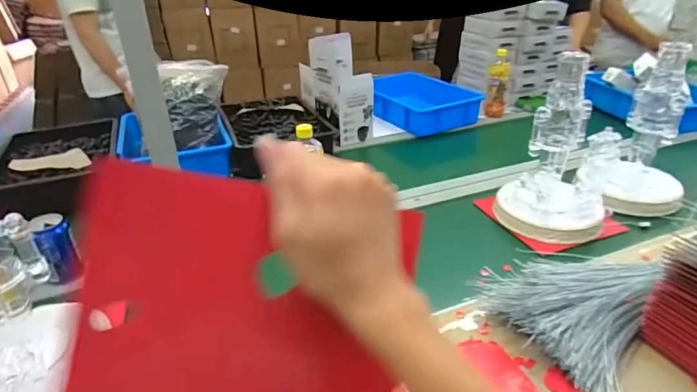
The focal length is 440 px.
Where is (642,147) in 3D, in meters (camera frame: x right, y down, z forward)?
(0.661, -0.108, 0.985)

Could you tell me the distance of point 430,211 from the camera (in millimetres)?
1039

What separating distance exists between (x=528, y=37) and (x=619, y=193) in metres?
0.762

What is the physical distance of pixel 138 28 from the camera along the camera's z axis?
2.268ft

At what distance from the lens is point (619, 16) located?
224.6cm

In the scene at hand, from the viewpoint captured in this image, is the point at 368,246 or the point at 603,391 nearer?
the point at 368,246

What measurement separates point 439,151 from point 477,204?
1.595 ft

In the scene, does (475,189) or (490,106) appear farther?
(490,106)

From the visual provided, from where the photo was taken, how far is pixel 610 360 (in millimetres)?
564

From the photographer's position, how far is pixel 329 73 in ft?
4.102

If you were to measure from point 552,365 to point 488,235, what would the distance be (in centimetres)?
43.5

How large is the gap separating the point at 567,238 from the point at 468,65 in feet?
3.181

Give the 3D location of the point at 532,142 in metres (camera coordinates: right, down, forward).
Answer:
(0.363, -0.105, 0.864)

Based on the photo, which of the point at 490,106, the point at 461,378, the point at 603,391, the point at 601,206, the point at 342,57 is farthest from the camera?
the point at 490,106

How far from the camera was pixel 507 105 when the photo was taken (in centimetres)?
160.2

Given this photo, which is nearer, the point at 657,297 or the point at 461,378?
the point at 461,378

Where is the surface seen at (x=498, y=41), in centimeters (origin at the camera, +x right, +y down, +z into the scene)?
(51.3, -52.9, 149.8)

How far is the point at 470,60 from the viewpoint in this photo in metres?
1.620

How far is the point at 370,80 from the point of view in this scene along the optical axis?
1250 millimetres

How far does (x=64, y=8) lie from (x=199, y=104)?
1068 millimetres

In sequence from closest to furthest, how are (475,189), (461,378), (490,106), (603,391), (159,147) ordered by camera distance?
(461,378), (603,391), (159,147), (475,189), (490,106)

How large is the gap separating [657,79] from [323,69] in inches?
32.06

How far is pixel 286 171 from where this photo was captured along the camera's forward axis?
26.2 centimetres
